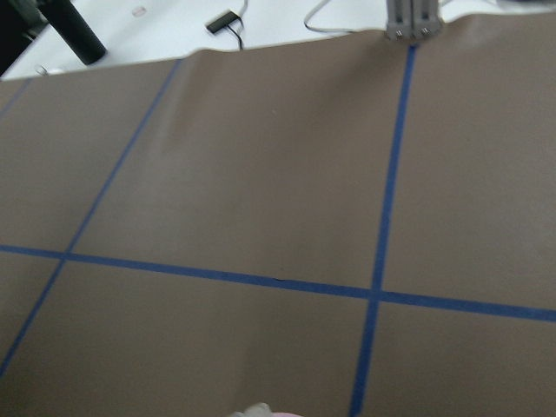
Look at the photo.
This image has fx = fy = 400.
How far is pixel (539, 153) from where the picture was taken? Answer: 14.7 in
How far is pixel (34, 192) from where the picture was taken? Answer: 22.5 in
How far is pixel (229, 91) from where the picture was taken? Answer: 21.4 in
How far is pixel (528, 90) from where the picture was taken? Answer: 16.0 in
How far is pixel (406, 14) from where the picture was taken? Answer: 20.0 in
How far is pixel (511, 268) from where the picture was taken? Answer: 13.2 in
